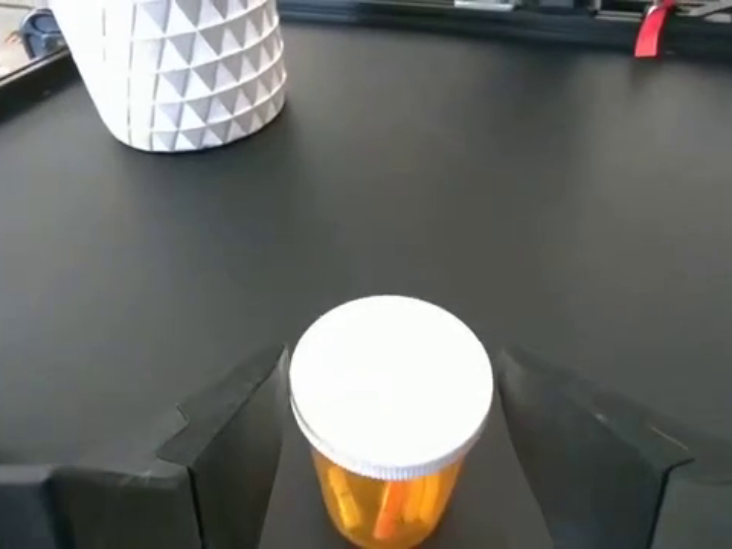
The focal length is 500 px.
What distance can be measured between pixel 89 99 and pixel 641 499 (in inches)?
16.79

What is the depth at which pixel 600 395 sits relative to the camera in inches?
3.18

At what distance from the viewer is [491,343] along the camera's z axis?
0.635 feet

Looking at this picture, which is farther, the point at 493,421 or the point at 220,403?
the point at 493,421

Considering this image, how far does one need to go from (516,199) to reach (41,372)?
232 millimetres

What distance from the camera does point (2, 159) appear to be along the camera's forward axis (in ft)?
1.025

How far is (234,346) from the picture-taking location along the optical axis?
19.8cm

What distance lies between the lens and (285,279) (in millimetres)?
223

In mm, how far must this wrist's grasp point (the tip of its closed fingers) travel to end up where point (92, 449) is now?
125

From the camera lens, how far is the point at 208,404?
2.95 inches

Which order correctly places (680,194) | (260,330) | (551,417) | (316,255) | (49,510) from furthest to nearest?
1. (680,194)
2. (316,255)
3. (260,330)
4. (551,417)
5. (49,510)

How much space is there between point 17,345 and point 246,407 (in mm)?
181

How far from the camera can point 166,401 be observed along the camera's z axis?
0.180 m

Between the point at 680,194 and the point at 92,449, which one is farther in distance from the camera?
the point at 680,194

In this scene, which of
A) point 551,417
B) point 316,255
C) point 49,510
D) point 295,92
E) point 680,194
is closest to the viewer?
point 49,510

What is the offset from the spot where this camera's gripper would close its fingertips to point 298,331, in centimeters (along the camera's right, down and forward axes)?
(-3.5, 0.3, 9.2)

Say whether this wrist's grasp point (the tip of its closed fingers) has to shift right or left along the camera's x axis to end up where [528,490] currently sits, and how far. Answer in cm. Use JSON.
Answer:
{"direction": "right", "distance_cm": 4.4}

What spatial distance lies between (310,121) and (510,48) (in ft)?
0.615

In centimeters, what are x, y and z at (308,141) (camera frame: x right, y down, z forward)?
(-3.6, -8.4, 31.2)

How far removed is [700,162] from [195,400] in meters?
0.301

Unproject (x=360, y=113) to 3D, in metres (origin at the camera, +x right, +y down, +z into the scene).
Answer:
(-0.004, -0.108, 0.334)

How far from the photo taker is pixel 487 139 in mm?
303

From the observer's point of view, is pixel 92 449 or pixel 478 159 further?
pixel 478 159

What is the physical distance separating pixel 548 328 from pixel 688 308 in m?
0.059

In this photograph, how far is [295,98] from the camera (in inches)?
14.01

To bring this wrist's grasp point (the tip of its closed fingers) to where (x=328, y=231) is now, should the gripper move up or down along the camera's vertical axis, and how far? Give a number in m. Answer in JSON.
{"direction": "up", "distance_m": 0.042}

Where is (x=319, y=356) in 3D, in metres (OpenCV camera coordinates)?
(-0.010, 0.017, 0.104)
